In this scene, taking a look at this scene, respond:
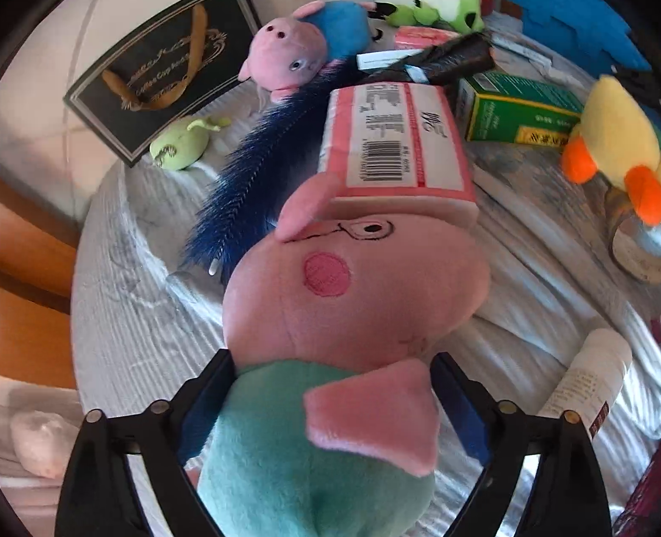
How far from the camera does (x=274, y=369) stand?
0.091 metres

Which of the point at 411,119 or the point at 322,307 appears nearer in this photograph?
the point at 322,307

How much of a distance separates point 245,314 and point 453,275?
8.7cm

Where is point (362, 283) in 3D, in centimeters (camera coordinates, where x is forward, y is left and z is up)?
(9.7, -1.2, -0.6)

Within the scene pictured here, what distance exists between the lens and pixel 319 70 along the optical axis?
231 millimetres

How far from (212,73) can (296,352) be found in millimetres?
384

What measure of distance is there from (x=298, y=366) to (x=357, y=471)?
1.73 inches

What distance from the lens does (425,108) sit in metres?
0.137

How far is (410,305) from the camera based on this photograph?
9.4 centimetres

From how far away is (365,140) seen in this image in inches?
5.34

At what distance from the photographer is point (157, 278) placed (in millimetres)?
201

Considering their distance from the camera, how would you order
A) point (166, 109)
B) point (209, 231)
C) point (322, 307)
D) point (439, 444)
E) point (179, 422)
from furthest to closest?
point (166, 109)
point (209, 231)
point (439, 444)
point (322, 307)
point (179, 422)

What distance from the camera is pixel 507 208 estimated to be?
0.152 metres

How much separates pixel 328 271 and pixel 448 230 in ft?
0.190

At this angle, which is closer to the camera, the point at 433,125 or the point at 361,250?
the point at 361,250

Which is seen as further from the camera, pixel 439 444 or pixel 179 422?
pixel 439 444

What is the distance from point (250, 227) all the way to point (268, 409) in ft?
0.366

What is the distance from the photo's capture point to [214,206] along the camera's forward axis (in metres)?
0.158

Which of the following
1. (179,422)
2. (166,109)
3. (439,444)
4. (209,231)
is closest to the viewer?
(179,422)

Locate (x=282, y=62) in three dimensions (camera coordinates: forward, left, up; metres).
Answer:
(0.203, 0.049, 0.214)

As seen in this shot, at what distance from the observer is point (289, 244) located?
0.362ft

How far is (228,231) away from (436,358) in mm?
135

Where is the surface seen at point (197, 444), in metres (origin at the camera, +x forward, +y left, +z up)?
(0.063, 0.044, -0.058)
